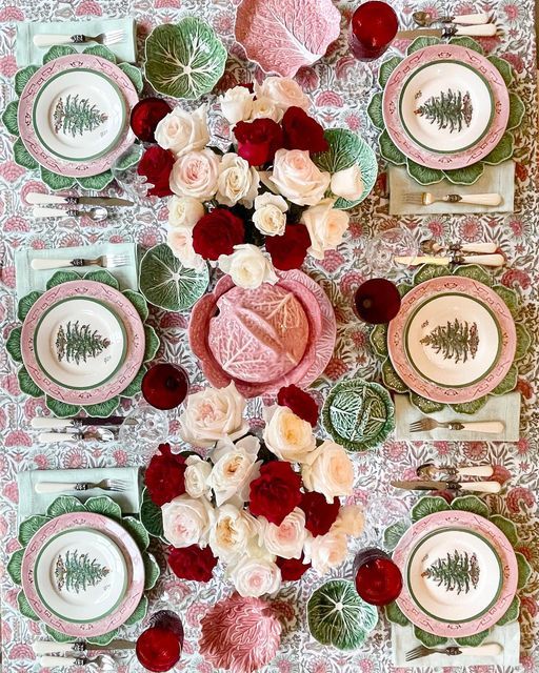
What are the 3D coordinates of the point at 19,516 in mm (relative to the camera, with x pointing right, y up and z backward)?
(-584, -422, -1529)

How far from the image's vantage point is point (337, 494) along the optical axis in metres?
1.03

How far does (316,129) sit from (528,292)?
715 millimetres

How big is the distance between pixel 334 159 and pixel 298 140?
16.7 inches

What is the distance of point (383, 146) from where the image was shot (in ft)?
4.88

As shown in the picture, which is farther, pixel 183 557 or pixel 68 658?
pixel 68 658

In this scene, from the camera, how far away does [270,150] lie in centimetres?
105

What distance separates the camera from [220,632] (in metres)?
1.39

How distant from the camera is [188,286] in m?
1.49

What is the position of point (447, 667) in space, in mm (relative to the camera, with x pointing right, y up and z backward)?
(405, -752, -1488)

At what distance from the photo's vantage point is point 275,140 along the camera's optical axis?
1.05 meters

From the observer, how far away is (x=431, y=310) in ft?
4.83

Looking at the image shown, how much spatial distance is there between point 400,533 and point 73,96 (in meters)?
1.25

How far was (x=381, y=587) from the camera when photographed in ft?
4.29

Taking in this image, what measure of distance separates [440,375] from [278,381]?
1.22ft

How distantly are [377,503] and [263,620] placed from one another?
1.15ft

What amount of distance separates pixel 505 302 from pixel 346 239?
385 mm

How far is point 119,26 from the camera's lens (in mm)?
1513

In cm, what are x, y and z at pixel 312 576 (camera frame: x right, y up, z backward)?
(10, -55, -150)

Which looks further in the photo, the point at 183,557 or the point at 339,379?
the point at 339,379

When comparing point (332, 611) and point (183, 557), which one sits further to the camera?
point (332, 611)
